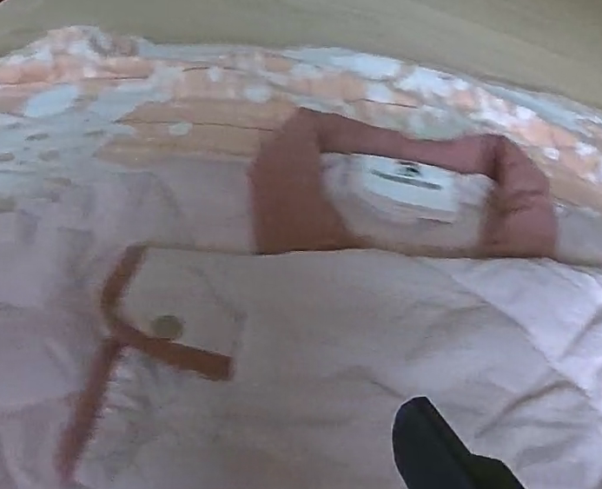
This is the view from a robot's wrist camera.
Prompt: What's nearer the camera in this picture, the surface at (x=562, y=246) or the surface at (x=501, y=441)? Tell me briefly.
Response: The surface at (x=501, y=441) is closer to the camera.

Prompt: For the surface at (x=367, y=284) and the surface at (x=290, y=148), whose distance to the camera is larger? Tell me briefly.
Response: It would be the surface at (x=290, y=148).

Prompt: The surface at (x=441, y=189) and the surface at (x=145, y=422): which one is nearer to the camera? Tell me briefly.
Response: Should be the surface at (x=145, y=422).

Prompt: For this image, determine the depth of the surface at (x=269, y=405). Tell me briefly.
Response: Approximately 242 millimeters.

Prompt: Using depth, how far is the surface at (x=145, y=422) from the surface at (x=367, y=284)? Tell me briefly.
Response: They're about 138 millimeters apart.

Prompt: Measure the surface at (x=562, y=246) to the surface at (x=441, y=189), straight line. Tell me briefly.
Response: About 103 millimeters apart.

